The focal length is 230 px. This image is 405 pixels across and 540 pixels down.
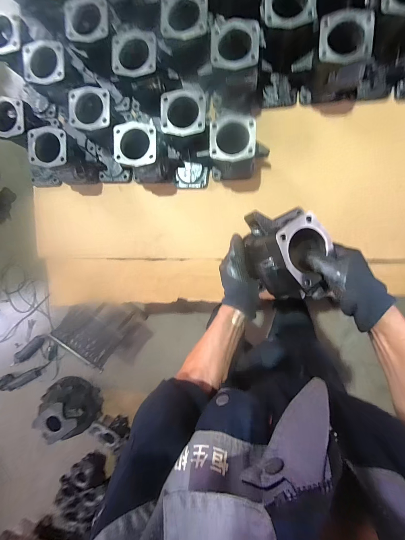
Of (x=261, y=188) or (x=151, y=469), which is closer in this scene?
(x=151, y=469)

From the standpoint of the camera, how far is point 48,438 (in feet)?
4.54

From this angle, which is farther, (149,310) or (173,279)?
(149,310)

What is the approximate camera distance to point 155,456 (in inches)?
8.91

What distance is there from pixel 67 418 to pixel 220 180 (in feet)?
5.19

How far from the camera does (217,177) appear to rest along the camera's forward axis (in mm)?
642

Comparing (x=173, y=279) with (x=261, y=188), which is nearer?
(x=261, y=188)

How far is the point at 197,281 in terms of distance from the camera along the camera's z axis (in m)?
0.69

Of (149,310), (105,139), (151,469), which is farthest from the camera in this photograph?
(149,310)

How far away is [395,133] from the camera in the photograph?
1.952 feet

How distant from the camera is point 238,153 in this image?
516mm

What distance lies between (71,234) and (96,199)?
0.456 ft

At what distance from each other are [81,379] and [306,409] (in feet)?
5.18

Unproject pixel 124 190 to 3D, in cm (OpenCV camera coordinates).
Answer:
(-23.1, -23.6, 69.1)

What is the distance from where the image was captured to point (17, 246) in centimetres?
148.1

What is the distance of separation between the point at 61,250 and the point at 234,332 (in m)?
0.62

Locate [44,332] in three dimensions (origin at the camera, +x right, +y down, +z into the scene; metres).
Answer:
(-1.032, 0.410, 1.524)

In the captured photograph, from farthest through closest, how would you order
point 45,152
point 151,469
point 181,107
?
point 45,152
point 181,107
point 151,469

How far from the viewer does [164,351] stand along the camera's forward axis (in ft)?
4.98

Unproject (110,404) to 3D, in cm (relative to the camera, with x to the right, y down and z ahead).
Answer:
(-58.3, 85.4, 147.6)

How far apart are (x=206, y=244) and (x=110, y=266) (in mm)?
311

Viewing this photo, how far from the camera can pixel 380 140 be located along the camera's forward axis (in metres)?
0.60

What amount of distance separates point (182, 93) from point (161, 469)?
0.65 m
